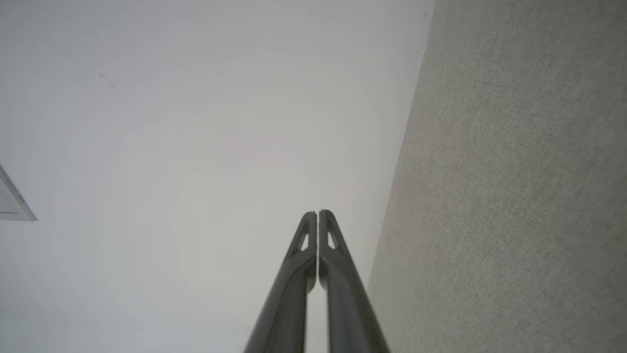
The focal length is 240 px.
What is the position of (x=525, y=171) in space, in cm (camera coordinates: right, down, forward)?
(14.1, -0.3, 15.5)

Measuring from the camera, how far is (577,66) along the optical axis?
12.1cm

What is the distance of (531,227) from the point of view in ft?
0.492

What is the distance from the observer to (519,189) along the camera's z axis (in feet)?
0.523

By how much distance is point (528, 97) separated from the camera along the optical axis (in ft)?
0.503

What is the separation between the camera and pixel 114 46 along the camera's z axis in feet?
1.382

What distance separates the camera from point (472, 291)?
8.04 inches

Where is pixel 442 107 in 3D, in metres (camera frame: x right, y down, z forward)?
(0.144, -0.077, 0.267)

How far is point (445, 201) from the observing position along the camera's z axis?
0.254 metres

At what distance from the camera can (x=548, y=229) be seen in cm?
13.9

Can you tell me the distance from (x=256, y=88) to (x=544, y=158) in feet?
1.472

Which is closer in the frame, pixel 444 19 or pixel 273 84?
pixel 444 19

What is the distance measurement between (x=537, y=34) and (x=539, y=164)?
0.084m

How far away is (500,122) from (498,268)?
110mm

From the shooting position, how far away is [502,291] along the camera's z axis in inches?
6.77

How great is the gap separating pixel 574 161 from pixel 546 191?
0.078 feet

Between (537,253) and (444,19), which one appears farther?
(444,19)

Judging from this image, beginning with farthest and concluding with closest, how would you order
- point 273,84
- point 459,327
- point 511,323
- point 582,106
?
1. point 273,84
2. point 459,327
3. point 511,323
4. point 582,106

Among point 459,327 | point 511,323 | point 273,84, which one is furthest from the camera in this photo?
point 273,84

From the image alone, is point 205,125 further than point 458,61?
Yes

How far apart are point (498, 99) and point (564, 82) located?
0.053m

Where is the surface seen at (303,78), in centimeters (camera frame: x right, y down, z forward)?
(-2.0, -19.2, 46.8)

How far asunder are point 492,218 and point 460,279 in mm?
74
